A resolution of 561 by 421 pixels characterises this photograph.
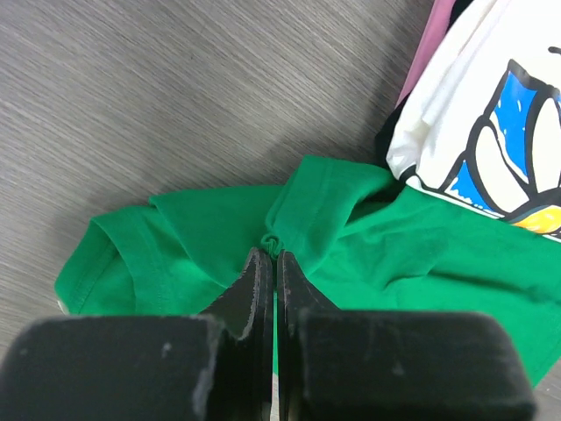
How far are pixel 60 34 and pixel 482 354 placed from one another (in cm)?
28.7

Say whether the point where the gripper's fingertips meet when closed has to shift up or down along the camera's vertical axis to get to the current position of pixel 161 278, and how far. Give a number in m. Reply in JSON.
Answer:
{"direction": "down", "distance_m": 0.029}

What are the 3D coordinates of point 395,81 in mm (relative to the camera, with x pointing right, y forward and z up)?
(95, 283, 109)

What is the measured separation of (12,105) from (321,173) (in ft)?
0.716

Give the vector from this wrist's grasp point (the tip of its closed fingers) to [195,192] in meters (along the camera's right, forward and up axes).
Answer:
(-0.063, 0.114, 0.033)

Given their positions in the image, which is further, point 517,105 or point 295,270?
point 517,105

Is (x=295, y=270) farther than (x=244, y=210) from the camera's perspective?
No

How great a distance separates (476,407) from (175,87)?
26.4 cm

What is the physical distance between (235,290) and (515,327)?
43.7 cm

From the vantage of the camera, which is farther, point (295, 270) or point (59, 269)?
point (59, 269)

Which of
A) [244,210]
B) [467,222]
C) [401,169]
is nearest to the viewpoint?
[401,169]

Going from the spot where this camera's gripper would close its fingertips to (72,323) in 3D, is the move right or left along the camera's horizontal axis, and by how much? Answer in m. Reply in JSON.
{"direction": "left", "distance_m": 0.017}

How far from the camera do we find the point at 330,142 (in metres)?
0.289

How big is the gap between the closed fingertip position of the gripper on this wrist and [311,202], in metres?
0.089

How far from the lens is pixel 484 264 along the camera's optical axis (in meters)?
0.362

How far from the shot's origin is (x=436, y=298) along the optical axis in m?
0.354

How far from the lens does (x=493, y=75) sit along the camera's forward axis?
202 millimetres

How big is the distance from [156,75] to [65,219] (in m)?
0.132

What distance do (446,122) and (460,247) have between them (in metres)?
0.183

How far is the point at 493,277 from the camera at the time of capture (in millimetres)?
371

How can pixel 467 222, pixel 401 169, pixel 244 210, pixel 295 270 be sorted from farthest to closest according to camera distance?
pixel 467 222
pixel 244 210
pixel 401 169
pixel 295 270

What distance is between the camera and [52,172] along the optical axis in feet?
0.830

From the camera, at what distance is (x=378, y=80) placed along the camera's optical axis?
11.02 inches

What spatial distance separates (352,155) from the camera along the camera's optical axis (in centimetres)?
29.7

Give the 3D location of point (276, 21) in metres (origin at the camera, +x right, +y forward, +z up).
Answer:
(-0.004, 0.250, 0.140)

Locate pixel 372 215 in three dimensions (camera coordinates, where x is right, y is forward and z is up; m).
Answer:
(0.068, 0.255, -0.002)

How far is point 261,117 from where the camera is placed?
0.271 metres
